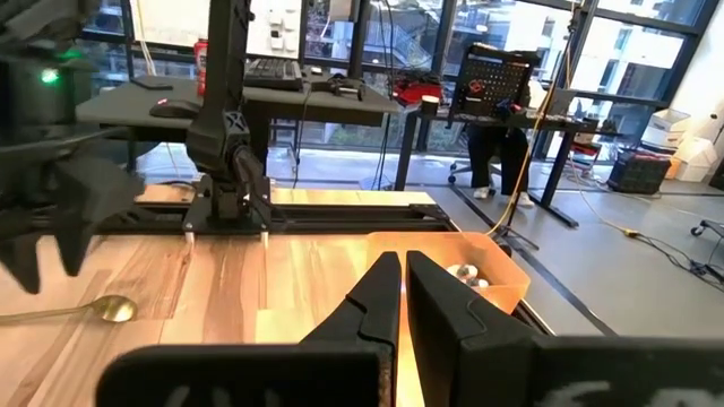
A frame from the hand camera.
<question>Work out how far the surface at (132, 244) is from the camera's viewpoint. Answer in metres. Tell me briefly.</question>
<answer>It's roughly 0.505 m from the lens.</answer>
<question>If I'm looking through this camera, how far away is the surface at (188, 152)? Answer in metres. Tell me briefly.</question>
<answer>Approximately 0.507 m.</answer>
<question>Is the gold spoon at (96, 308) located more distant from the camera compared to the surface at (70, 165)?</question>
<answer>Yep</answer>
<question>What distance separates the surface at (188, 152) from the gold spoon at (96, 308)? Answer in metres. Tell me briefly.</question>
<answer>Close to 0.223 m.</answer>
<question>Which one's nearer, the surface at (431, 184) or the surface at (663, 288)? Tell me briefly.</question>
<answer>The surface at (663, 288), I think.</answer>
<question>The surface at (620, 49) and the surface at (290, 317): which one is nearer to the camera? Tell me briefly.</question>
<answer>Going with the surface at (290, 317).</answer>
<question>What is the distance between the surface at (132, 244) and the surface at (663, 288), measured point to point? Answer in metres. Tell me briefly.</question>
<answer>~2.791 m</answer>
